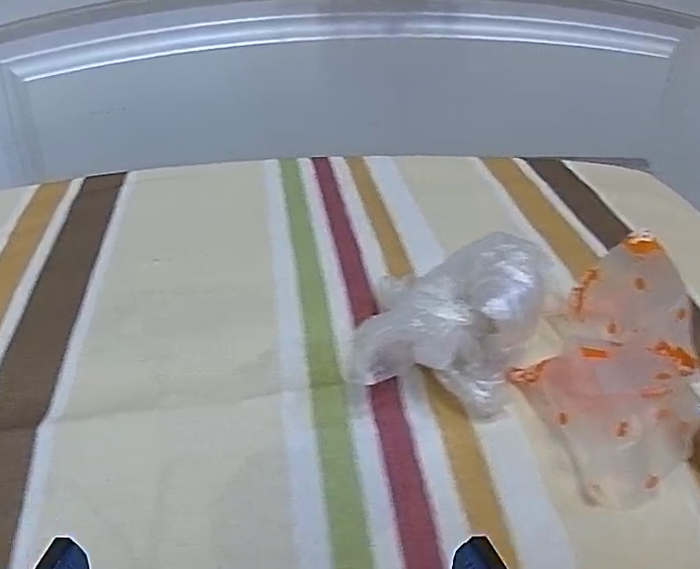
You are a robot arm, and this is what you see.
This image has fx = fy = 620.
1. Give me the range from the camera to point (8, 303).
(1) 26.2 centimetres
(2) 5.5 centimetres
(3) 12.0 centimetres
1
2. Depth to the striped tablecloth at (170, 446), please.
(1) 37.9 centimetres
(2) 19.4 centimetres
2
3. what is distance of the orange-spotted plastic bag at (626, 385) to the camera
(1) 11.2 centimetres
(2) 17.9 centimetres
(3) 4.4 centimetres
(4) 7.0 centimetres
2
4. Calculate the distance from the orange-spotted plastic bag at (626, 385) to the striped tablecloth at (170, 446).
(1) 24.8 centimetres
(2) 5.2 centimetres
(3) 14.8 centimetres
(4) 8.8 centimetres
3
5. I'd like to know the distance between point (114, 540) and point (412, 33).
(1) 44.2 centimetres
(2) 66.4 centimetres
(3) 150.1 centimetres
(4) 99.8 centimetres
1
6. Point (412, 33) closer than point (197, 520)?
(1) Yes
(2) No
2
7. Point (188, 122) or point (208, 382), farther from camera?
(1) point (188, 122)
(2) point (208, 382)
1
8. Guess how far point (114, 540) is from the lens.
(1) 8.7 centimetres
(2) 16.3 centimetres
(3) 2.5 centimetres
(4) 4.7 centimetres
2
